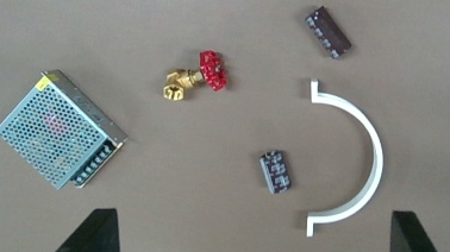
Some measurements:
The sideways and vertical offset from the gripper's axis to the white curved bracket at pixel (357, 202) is 10.2 cm to the right and 15.0 cm down.
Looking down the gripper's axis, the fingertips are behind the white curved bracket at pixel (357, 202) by 40.1 cm.
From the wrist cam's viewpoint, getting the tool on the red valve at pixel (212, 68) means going up.
